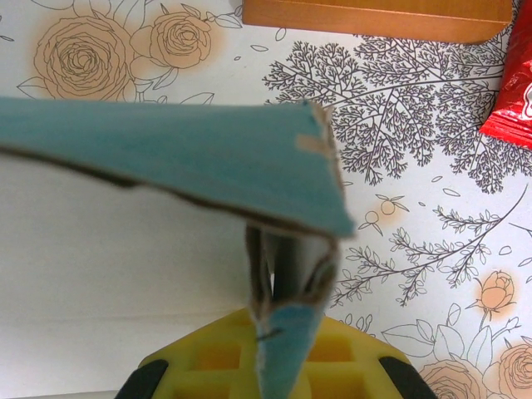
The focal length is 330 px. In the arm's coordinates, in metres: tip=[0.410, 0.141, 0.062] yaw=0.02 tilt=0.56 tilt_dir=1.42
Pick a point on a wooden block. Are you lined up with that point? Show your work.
Wooden block: pixel (455, 21)
Going straight down, the gripper lands at: (259, 294)
Gap right in the image: about 0.087 m
Gap up in the image: about 0.117 m
Image right, in the arm's axes = (cos(yaw), sin(yaw)) = (cos(0.02), sin(0.02)) = (1.000, 0.020)
Image up, in the arm's axes = (-sin(yaw), cos(yaw)) = (-0.020, 1.000)
Move = gap right * image right + gap up * image up = 0.087 * (1.000, 0.020) + 0.117 * (-0.020, 1.000) = (0.085, 0.119) m
Target = tip + move = (0.410, 0.141) + (0.085, 0.119) = (0.495, 0.260) m
Length of the move = sqrt(0.085^2 + 0.119^2) = 0.146 m
Lined up (within 0.02 m)? 0.146 >= 0.02, so no
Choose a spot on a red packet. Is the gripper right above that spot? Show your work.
Red packet: pixel (509, 124)
Going straight down, the gripper lands at: (259, 294)
Gap right in the image: about 0.119 m
Gap up in the image: about 0.075 m
Image right, in the arm's axes = (cos(yaw), sin(yaw)) = (cos(0.02), sin(0.02)) = (1.000, 0.020)
Image up, in the arm's axes = (-sin(yaw), cos(yaw)) = (-0.020, 1.000)
Move = gap right * image right + gap up * image up = 0.119 * (1.000, 0.020) + 0.075 * (-0.020, 1.000) = (0.117, 0.077) m
Target = tip + move = (0.410, 0.141) + (0.117, 0.077) = (0.527, 0.218) m
Length of the move = sqrt(0.117^2 + 0.077^2) = 0.140 m
Lined up (within 0.02 m)? 0.140 >= 0.02, so no
